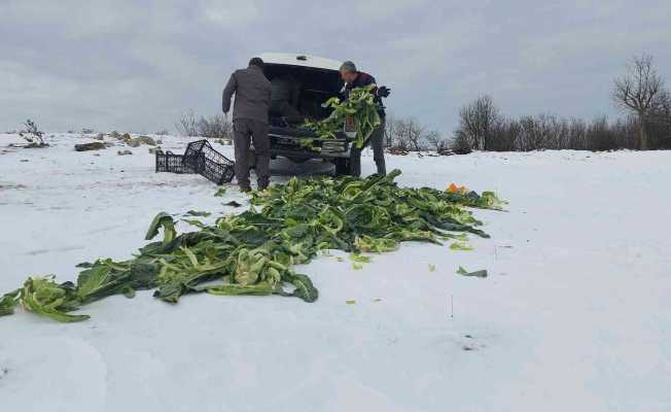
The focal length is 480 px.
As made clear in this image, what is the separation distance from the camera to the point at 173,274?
2877 mm

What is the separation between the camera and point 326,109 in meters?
8.94

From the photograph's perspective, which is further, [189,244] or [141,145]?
[141,145]

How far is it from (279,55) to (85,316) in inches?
264

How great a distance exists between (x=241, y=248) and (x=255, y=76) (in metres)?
4.53

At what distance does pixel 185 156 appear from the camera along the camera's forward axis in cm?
886

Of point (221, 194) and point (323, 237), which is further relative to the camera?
point (221, 194)

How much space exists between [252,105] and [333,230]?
3.80 metres

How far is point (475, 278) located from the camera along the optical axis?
3.12m

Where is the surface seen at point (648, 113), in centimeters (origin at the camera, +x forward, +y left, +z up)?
(4000, -2613, 768)

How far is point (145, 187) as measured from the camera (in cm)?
759

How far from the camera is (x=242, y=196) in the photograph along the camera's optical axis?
680 cm

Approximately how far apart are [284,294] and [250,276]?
0.25 metres

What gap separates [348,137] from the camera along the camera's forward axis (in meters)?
7.69

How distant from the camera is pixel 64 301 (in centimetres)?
242

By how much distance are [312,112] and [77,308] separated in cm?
714

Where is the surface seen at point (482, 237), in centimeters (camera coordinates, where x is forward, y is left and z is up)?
(448, -137, -29)

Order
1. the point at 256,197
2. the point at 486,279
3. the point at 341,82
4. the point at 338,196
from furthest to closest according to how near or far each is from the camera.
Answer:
the point at 341,82, the point at 256,197, the point at 338,196, the point at 486,279

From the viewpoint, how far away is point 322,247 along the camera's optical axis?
365cm

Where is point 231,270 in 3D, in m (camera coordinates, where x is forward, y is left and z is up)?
(2.93, 0.64, -0.39)

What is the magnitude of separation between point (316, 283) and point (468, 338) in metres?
1.06

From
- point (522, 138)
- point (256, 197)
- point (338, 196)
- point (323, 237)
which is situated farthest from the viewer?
point (522, 138)

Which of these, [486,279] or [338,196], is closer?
[486,279]
